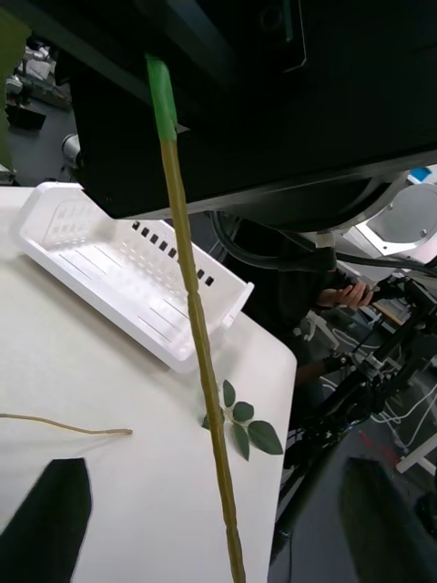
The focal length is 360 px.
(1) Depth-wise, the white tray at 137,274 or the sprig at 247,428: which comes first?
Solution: I'd say the sprig.
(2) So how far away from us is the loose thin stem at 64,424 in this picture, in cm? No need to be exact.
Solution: It's 38 centimetres away.
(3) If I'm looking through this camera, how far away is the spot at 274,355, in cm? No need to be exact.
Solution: Looks like 83 centimetres.
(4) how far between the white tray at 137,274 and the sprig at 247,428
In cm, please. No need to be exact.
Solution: Approximately 37 centimetres.
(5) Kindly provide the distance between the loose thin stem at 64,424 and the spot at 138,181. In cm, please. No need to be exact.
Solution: About 36 centimetres, straight-line.
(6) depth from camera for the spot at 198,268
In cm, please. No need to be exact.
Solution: The spot at 198,268 sits about 76 centimetres away.
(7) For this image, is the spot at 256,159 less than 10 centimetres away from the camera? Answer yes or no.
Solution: yes
